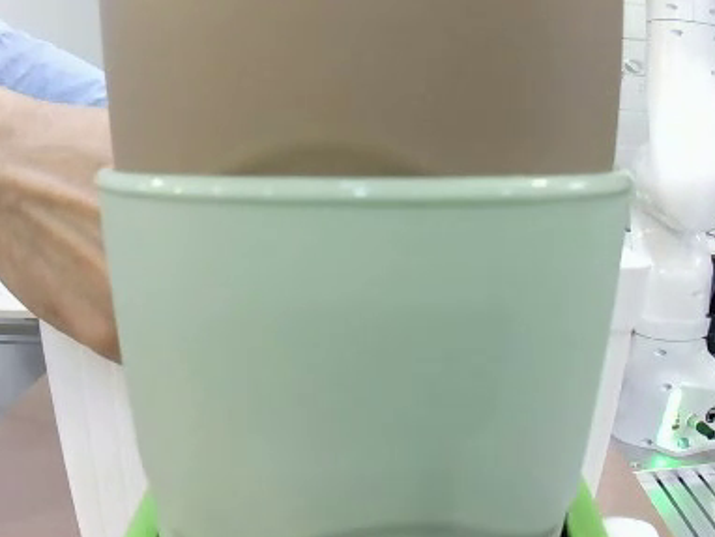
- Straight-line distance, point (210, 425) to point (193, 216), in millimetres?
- 26 mm
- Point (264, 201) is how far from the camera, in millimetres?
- 68 mm
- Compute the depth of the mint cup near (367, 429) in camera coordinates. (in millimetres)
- 76 mm
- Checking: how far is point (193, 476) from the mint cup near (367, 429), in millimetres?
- 26 mm
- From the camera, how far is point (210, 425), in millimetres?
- 80 mm
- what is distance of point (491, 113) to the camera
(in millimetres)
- 72 mm
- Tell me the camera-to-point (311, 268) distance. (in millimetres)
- 70 mm
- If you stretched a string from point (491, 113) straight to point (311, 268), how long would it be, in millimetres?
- 26 mm
